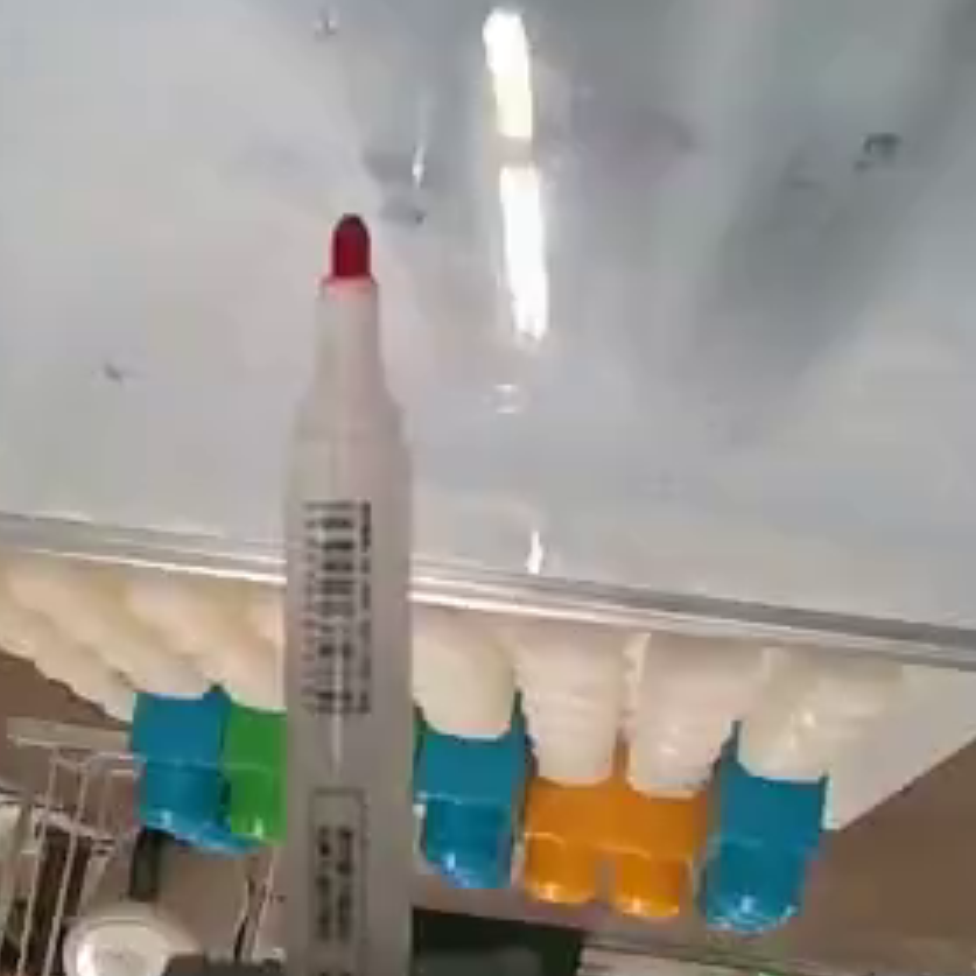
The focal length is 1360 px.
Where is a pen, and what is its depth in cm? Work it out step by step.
Pixel: (327, 757)
Opposite edges: (288, 816), (411, 816)
Span in pixels = 411 - 288 = 123 px
Physical span ≈ 1.1 cm
Depth = focal length * physical span / span in pixels = 1360 * 1.1 / 123 = 12.2 cm
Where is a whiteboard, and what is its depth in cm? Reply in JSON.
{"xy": [883, 162], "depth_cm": 14.5}
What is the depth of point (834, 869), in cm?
87.8
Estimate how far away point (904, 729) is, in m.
0.427
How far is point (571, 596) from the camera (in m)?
0.293
